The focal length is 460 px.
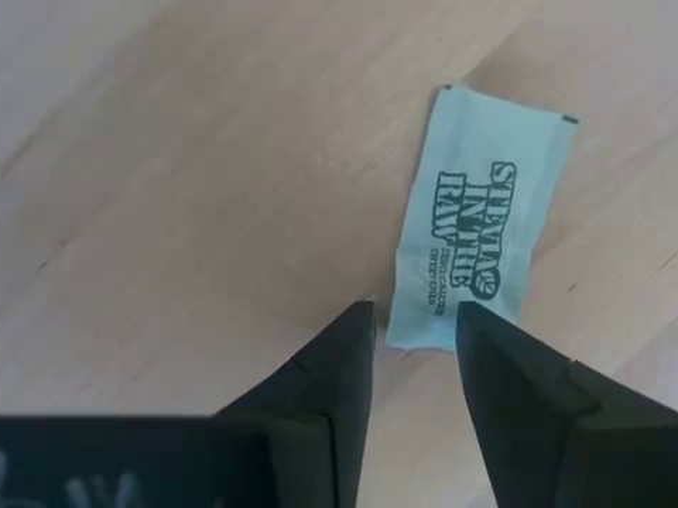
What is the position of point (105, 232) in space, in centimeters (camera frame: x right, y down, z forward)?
(-4.5, -0.4, 8.9)

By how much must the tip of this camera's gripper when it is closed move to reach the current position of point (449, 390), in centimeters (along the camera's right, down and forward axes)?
(1.2, 1.6, 0.6)

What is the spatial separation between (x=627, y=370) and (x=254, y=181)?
0.377ft

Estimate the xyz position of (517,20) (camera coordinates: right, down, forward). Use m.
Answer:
(0.037, -0.049, 0.093)

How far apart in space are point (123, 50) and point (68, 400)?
0.230 ft

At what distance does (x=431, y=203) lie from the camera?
0.100 m

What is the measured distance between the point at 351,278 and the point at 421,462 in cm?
5.6

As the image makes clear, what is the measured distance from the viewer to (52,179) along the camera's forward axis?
8.5 centimetres

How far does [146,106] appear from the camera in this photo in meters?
0.085

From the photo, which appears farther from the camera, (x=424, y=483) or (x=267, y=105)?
(x=424, y=483)

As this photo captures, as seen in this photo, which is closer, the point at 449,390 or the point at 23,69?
the point at 23,69

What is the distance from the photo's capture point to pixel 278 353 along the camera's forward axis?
4.04 inches

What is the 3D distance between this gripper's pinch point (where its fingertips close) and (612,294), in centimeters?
5.7

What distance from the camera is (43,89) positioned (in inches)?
3.19

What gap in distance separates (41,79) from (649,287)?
0.146m

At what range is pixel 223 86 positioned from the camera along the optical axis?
0.282 feet

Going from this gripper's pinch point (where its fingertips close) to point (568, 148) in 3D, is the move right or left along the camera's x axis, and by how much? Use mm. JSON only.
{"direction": "right", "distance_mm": 37}

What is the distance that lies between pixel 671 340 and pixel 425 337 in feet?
0.252

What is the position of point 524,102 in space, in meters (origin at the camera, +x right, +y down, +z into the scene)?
(0.041, -0.033, 0.098)

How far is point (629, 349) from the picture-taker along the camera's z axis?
0.123 metres

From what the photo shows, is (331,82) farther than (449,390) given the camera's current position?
No

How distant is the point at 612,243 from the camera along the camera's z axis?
0.368 ft

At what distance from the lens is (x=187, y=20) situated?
0.269 ft

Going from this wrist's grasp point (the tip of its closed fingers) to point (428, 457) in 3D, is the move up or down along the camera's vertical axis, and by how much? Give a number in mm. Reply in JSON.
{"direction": "down", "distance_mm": 35}

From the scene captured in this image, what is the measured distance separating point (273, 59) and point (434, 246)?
0.052 metres
